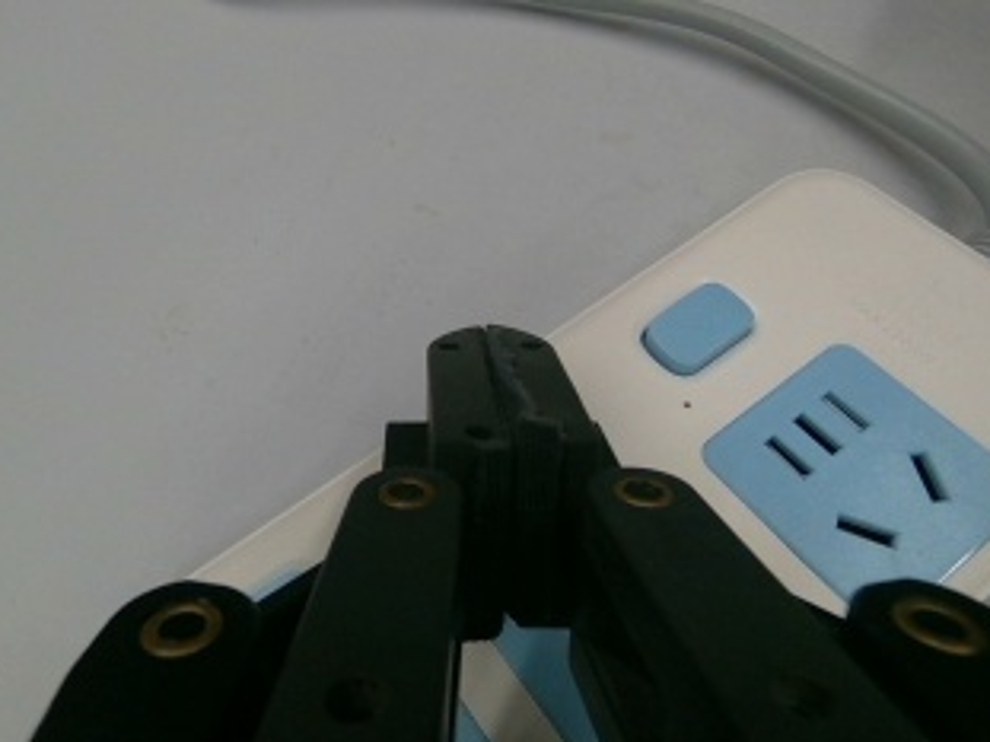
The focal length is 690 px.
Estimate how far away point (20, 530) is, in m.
0.14
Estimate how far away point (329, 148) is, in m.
0.18
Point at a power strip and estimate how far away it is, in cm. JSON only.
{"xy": [822, 367], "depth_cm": 10.6}
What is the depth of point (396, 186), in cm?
17.3
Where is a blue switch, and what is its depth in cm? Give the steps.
Position in the image: (701, 326)
Edge pixels: (678, 300), (716, 355)
Size in pixels = sqrt((716 - 678)**2 + (355 - 300)**2) = 67 px
Physical size ~ 1.1 cm
Distance = focal length * physical size / size in pixels = 690 * 1.1 / 67 = 11.3 cm
